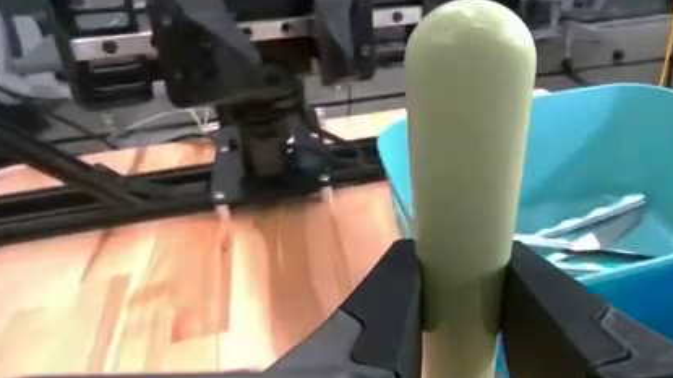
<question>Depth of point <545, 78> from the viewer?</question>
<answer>Around 117.8 in.</answer>
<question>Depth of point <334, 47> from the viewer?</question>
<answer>Around 8.8 in.</answer>
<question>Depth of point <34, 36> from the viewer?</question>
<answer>Around 78.2 in.</answer>
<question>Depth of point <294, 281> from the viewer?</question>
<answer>Around 18.3 in.</answer>
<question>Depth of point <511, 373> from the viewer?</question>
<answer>Around 3.5 in.</answer>
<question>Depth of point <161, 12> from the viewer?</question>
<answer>Around 9.3 in.</answer>
